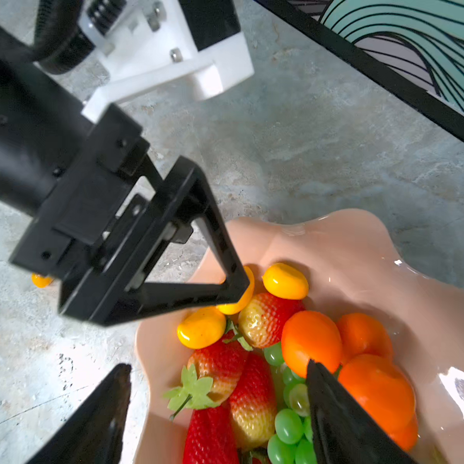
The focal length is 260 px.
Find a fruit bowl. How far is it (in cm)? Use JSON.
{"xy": [444, 327], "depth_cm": 17.7}
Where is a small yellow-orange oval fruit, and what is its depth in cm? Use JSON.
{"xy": [202, 327], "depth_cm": 19.7}
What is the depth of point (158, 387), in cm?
19.6
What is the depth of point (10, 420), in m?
0.25
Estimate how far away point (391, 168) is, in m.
0.26
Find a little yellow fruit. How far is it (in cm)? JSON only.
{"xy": [284, 282], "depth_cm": 20.2}
